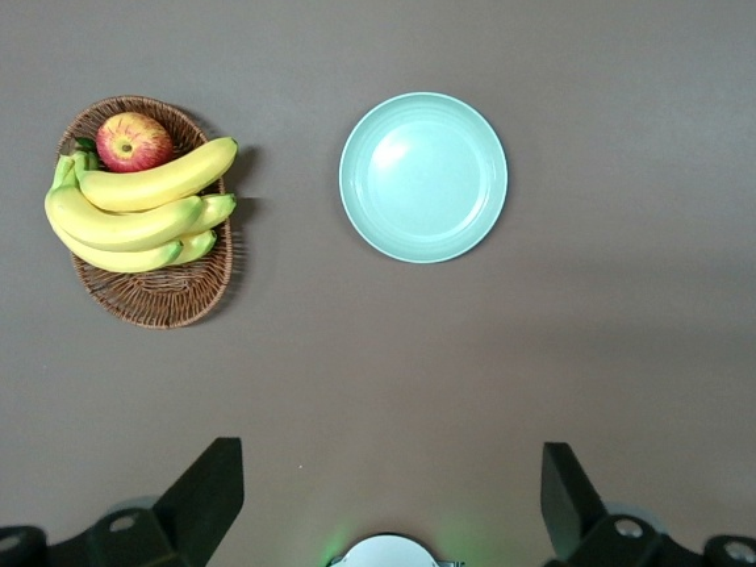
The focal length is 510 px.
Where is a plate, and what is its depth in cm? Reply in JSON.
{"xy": [422, 167], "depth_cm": 61.9}
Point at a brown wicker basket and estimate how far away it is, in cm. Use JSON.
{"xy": [167, 297], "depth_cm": 65.3}
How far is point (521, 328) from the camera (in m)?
0.66
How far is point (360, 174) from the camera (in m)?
0.62
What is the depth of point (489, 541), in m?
0.72
